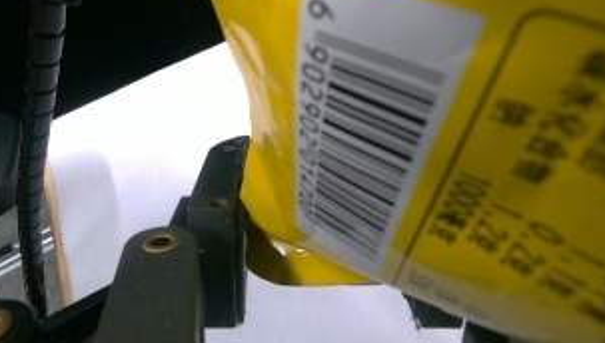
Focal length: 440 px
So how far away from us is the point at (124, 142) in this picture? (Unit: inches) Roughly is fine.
About 12 in

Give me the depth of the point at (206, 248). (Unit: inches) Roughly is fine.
About 3 in

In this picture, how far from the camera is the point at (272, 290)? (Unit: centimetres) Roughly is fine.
About 22 cm

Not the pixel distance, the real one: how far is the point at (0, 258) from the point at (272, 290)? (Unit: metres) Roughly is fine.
About 1.18 m

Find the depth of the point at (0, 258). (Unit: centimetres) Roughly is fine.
About 110 cm

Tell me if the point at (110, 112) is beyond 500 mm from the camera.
No

